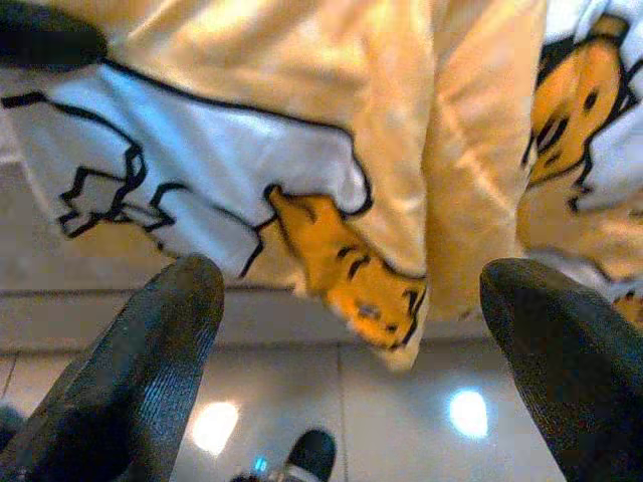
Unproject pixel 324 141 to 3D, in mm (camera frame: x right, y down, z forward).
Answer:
(1, -59, 247)

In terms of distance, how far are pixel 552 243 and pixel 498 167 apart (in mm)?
163

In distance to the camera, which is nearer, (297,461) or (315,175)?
(315,175)

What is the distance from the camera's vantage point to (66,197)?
0.275 m

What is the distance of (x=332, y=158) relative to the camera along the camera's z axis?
0.253m

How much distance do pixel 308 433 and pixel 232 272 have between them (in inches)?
14.62

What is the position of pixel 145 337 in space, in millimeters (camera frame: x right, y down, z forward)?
(-28, 16, 65)

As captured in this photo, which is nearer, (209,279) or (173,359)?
(173,359)

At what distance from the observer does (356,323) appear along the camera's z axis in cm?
32.1

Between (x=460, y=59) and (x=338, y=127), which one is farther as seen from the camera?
(x=338, y=127)

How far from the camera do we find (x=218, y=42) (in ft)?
0.692

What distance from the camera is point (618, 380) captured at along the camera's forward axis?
60mm

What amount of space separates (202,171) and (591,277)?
0.348 metres

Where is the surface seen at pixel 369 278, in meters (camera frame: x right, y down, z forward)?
(0.033, 0.028, 0.289)

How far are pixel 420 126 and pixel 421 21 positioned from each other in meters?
0.047

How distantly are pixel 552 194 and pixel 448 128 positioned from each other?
132 millimetres

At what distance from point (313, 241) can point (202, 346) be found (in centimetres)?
22.4

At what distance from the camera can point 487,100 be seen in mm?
203

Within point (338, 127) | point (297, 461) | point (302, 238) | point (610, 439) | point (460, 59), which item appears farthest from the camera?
point (297, 461)

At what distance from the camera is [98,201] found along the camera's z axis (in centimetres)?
27.6

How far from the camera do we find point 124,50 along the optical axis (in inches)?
8.36

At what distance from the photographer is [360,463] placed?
23.28 inches

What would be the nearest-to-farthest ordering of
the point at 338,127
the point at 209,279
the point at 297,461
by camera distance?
the point at 209,279, the point at 338,127, the point at 297,461
